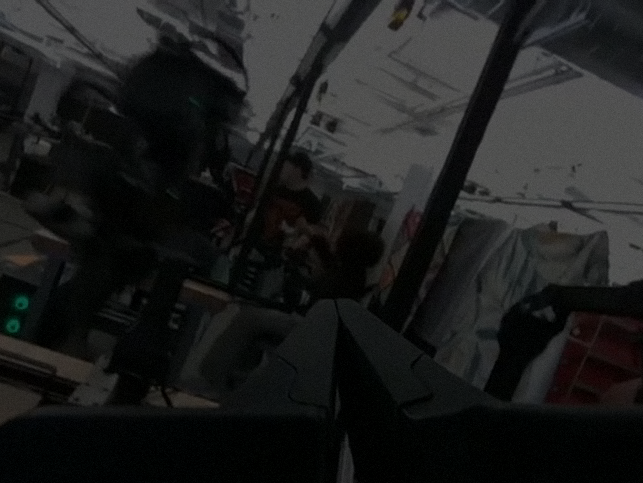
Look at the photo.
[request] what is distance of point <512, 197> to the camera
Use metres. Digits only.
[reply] 4.59
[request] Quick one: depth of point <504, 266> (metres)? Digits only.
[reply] 3.25
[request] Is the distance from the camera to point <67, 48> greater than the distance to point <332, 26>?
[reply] yes
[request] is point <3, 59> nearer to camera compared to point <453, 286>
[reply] no
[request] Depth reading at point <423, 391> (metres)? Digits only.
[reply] 0.06
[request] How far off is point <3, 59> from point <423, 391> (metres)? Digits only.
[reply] 6.42
